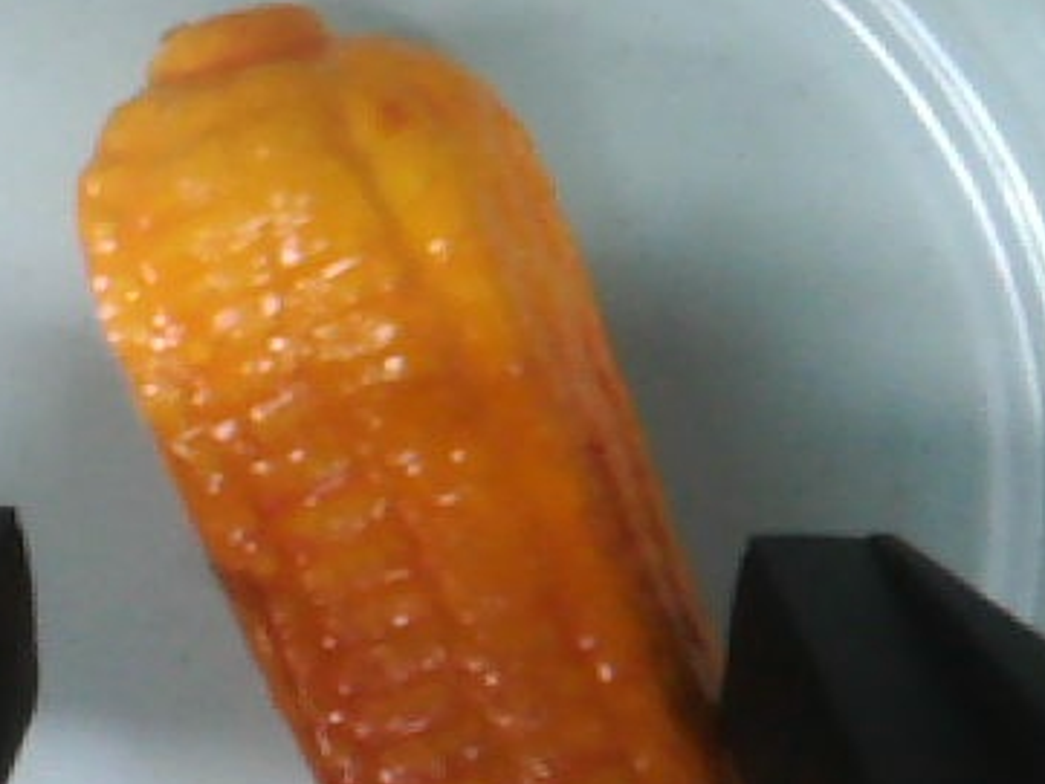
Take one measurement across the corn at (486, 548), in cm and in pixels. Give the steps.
Actual size ≈ 3.8 cm
Edges: (249, 647), (653, 480)
Size in the image = √((653 − 249)² + (647 − 480)²) = 437 px
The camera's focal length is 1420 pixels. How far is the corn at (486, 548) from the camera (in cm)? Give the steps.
Depth = focal length × actual size ÷ size in the image = 1420 × 3.8 ÷ 437 = 12.3 cm
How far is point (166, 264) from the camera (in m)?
0.115
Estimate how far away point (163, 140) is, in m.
0.118
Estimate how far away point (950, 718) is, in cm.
9.1
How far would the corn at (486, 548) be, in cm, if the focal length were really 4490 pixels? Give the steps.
Depth = focal length × actual size ÷ size in the image = 4490 × 3.8 ÷ 437 = 39.0 cm
